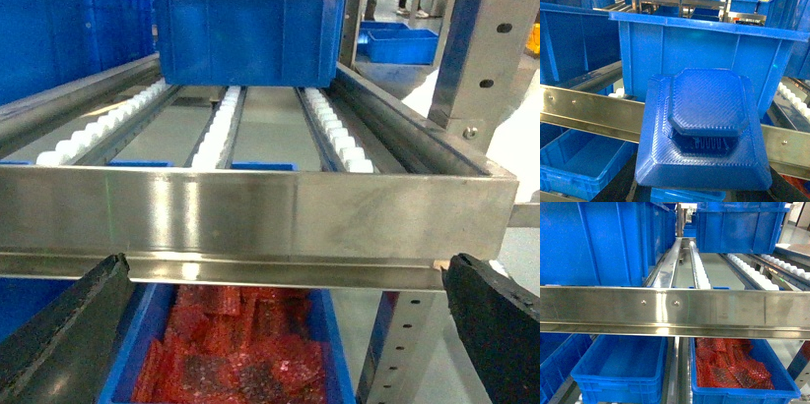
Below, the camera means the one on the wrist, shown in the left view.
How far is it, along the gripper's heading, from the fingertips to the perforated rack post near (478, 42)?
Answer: About 28.4 cm, forward only.
